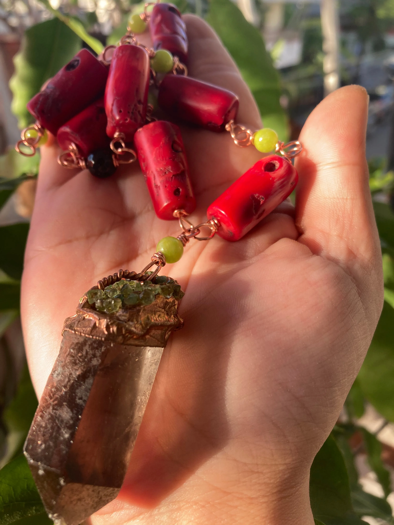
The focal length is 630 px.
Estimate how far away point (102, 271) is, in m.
0.16
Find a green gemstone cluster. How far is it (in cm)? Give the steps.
Position in the image: (133, 294)
Edge pixels: (88, 301), (179, 285)
Apparent size = √((179 - 88)² + (301 - 285)²) = 92 px
Physical size ≈ 2.0 cm
Distance from the camera = focal length · physical size / apparent size = 630 · 2.0 / 92 = 13.7 cm
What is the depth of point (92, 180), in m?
0.18
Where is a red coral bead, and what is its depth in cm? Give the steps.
Position in the image: (164, 167)
Edge pixels: (153, 122), (174, 218)
Apparent size = √((174 - 153)² + (218 - 122)²) = 98 px
Physical size ≈ 2.5 cm
Distance from the camera = focal length · physical size / apparent size = 630 · 2.5 / 98 = 16.1 cm
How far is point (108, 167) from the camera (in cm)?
17.4
